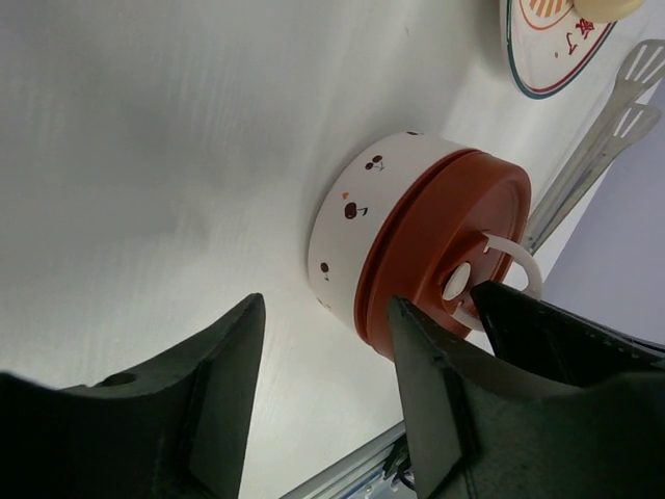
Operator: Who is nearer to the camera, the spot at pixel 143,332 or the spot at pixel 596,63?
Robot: the spot at pixel 143,332
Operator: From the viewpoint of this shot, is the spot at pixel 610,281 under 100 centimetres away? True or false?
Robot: true
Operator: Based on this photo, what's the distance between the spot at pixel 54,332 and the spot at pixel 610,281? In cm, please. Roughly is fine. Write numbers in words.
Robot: eighty centimetres
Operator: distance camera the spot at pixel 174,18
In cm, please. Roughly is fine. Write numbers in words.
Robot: twelve centimetres
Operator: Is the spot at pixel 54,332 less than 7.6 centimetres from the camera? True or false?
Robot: false
